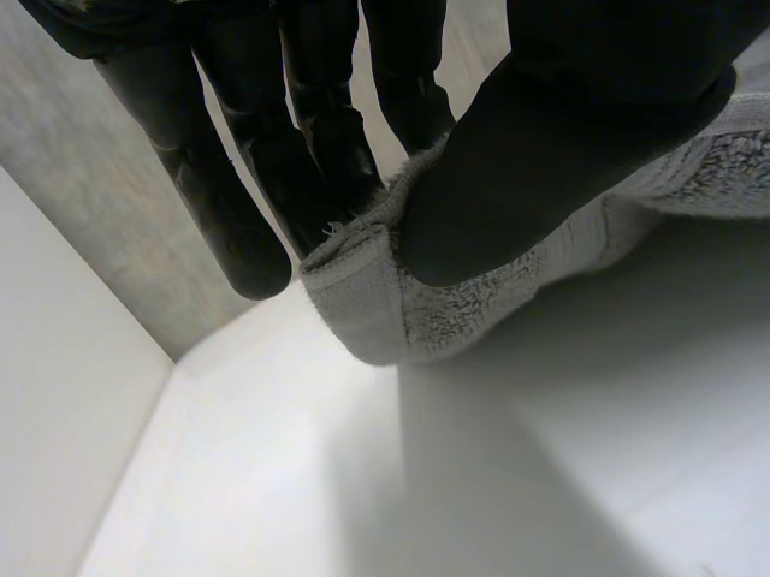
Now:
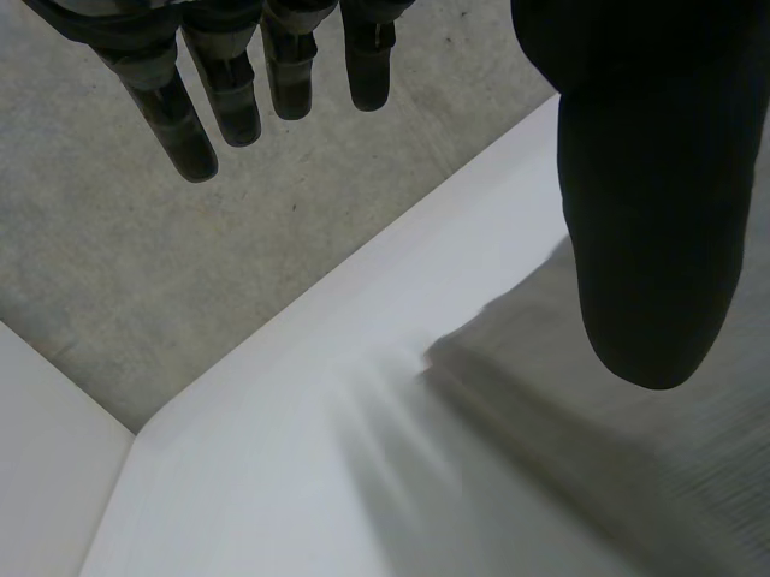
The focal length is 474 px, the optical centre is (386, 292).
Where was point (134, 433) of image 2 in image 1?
[174, 361]
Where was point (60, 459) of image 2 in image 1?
[110, 371]
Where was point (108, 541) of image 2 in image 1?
[151, 449]
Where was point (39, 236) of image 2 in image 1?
[105, 159]
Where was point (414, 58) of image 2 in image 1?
[489, 18]
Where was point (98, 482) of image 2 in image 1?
[141, 398]
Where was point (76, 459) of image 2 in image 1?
[123, 374]
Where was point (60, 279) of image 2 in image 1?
[121, 203]
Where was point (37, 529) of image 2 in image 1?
[89, 428]
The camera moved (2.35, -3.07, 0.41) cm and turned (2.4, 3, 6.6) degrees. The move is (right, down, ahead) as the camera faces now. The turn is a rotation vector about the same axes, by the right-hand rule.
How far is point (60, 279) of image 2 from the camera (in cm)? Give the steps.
In image 1: (121, 203)
Lens distortion: small
With the camera's turn undone = (121, 203) rotated by (-2.4, -3, -6.6) degrees = (81, 254)
Disparity in y = 254 - 279 = -25 px
Pixels from centre = 254 - 292 = -38 px
Depth = (focal length · move down - pixels from centre · move ahead) / disparity = (474 · (-3.07) - (-38) · 0.41) / (-25) = (-1455.18 - (-15.58)) / (-25) = -1439.6 / (-25) = 57.6 cm
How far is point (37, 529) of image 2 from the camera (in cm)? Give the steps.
In image 1: (89, 428)
Lens distortion: small
With the camera's turn undone = (89, 428) rotated by (-2.4, -3, -6.6) degrees = (68, 491)
Disparity in y = 491 - 529 = -38 px
Pixels from centre = 491 - 292 = 199 px
Depth = (focal length · move down - pixels from centre · move ahead) / disparity = (474 · (-3.07) - 199 · 0.41) / (-38) = (-1455.18 - 81.59) / (-38) = -1536.77 / (-38) = 40.4 cm
